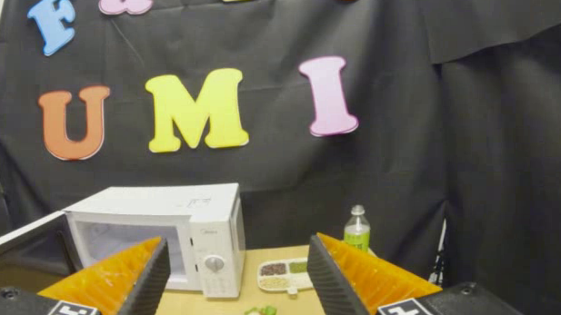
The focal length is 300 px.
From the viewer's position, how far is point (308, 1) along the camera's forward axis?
90.8cm

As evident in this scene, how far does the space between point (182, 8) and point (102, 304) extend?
108.4 cm

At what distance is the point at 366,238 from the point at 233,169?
19.78 inches

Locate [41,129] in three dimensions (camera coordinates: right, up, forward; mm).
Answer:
(-904, 98, 837)

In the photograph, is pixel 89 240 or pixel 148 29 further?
pixel 148 29

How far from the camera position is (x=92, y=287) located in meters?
0.083

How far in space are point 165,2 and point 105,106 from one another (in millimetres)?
500

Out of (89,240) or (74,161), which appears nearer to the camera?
(89,240)

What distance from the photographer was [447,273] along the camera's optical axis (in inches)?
36.09

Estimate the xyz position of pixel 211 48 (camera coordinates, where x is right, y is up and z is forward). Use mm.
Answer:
(-229, 424, 917)

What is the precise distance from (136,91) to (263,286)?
0.821 m

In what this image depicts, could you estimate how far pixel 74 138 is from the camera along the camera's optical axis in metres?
0.878

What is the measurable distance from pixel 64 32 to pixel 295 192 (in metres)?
1.121

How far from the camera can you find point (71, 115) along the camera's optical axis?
86.2 centimetres

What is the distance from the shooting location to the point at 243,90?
946 millimetres

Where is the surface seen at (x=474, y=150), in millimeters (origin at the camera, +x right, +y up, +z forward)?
(633, 4, 793)

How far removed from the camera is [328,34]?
3.060 feet

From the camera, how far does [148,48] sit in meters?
0.891

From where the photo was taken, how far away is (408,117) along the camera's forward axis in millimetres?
947

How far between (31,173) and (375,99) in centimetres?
132.7
